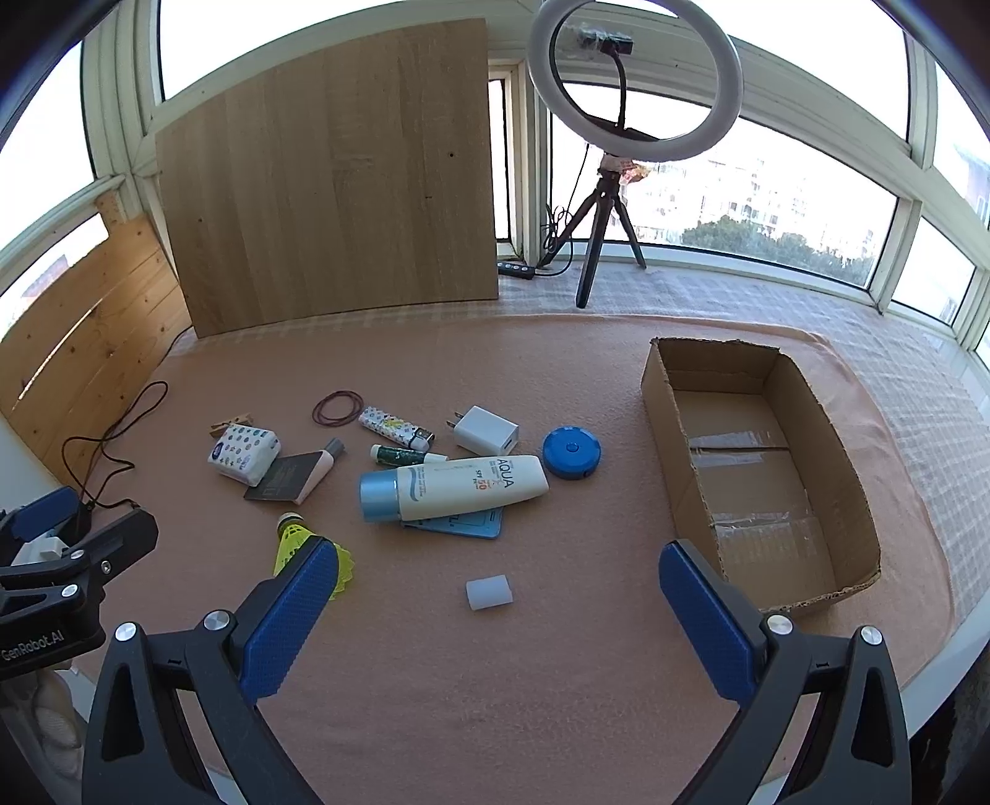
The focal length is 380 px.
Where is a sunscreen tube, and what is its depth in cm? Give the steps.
Pixel: (465, 485)
Endpoints: (360, 500), (544, 475)
Size in the image = √((544 - 360)² + (500 - 475)²) = 186 px
Actual size ≈ 14.2 cm
Distance = focal length · actual size / size in the image = 380 · 14.2 / 186 = 29.0 cm
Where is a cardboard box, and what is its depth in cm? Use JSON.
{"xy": [765, 490], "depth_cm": 28.5}
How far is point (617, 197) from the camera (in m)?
0.441
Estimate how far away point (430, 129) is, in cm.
35.8
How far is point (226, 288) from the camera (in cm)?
47.6
